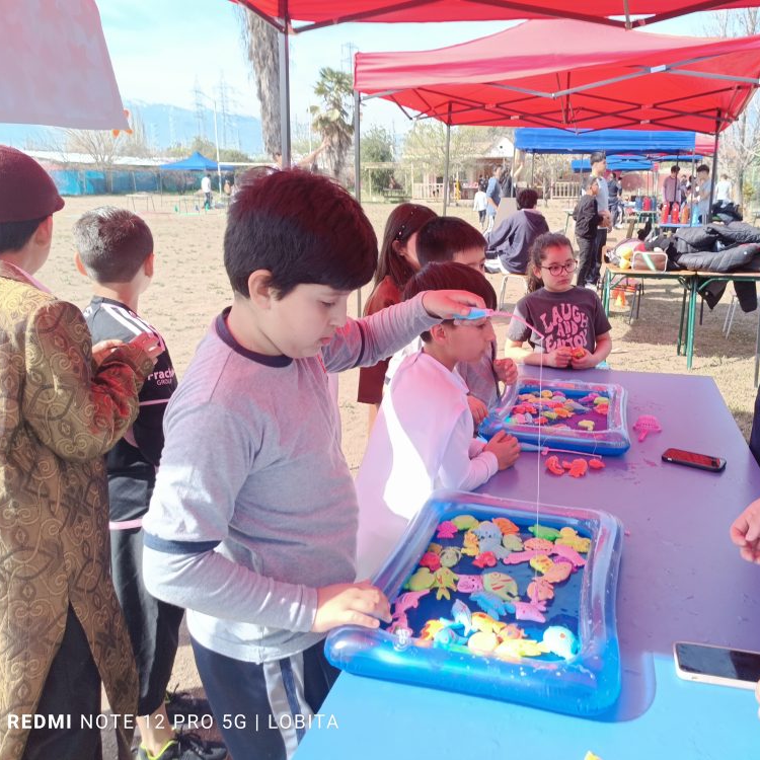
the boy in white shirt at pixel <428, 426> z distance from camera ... 1.94 metres
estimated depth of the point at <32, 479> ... 1.69 metres
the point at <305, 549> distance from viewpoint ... 1.65 metres
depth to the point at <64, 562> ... 1.72 metres
